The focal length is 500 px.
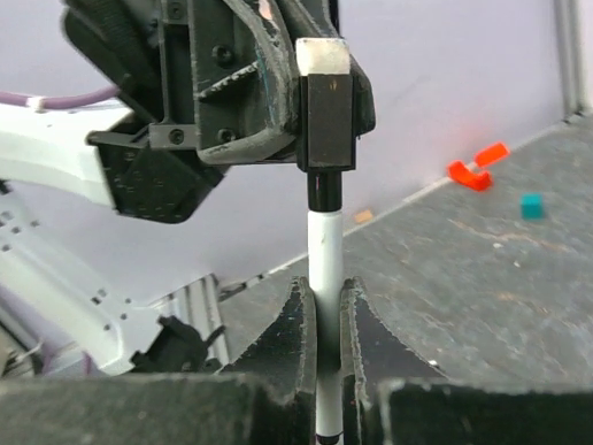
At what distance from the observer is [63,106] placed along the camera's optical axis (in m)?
0.34

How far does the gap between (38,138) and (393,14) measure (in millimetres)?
574

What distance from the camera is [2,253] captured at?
43.8 cm

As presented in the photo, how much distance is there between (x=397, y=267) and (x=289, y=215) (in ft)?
0.77

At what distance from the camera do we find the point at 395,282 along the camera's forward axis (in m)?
0.66

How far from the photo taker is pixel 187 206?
315 millimetres

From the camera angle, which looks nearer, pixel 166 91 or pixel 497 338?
pixel 166 91

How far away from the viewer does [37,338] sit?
0.81 metres

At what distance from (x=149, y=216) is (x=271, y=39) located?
21.7 cm

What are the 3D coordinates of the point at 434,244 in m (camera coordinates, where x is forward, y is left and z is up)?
(0.690, -0.197, -0.031)

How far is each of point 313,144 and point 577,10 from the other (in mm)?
874

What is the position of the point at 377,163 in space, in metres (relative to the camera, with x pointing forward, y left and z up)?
(0.844, -0.141, 0.100)

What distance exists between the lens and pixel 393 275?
2.199ft

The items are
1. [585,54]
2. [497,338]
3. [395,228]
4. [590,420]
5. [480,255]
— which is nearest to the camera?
[590,420]

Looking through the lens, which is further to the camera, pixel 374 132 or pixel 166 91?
pixel 374 132

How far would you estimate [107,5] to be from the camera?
258mm

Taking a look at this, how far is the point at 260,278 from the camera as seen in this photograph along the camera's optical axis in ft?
2.70

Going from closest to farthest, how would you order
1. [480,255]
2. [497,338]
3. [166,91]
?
[166,91]
[497,338]
[480,255]

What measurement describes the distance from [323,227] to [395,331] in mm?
490

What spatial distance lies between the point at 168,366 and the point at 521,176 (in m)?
0.57

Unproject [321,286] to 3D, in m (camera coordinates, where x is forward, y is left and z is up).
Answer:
(0.130, -0.007, -0.017)

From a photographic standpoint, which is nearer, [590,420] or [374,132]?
[590,420]

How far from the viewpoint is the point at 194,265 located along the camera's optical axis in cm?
84.1
